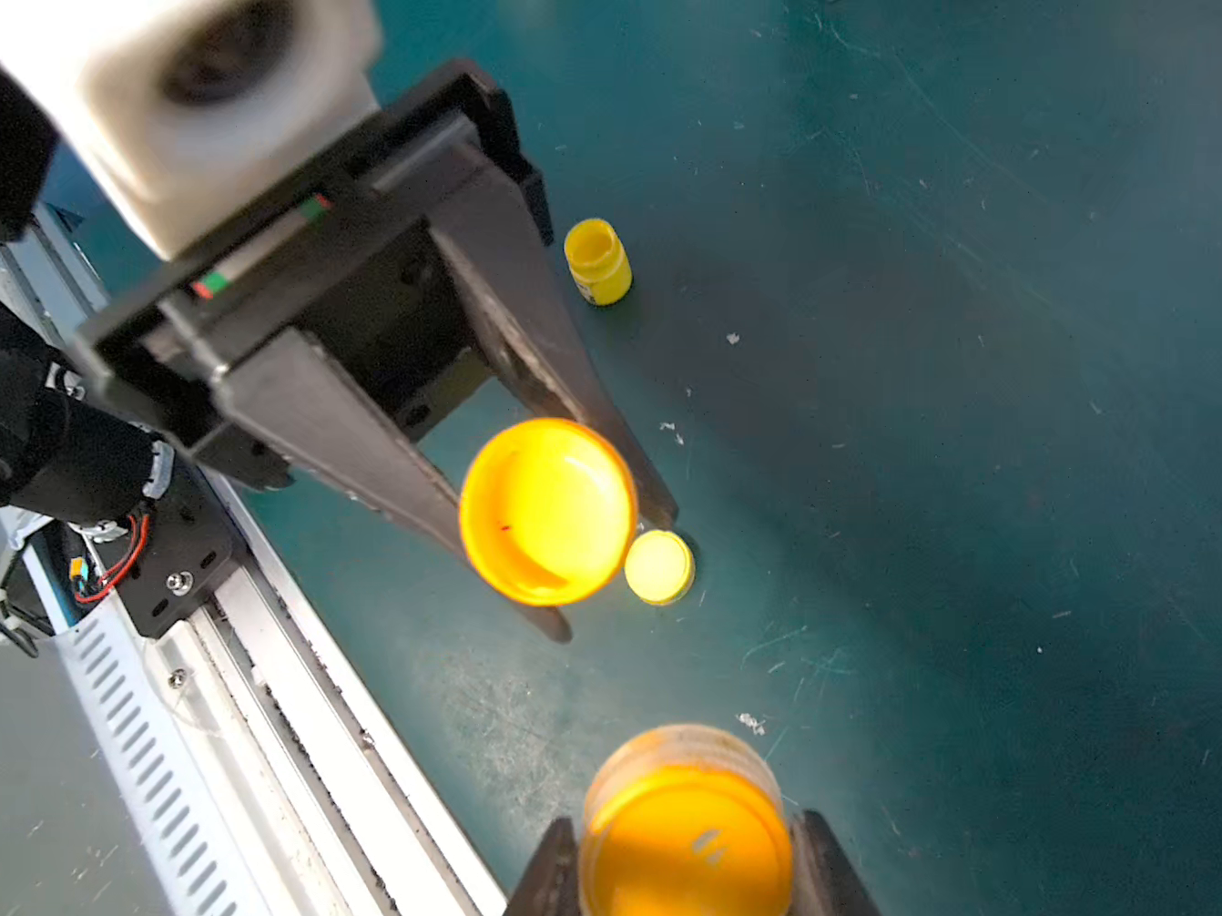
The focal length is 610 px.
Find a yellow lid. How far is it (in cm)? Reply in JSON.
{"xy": [656, 565], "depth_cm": 30.2}
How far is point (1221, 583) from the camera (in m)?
0.264
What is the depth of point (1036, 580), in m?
0.277
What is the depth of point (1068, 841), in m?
0.245
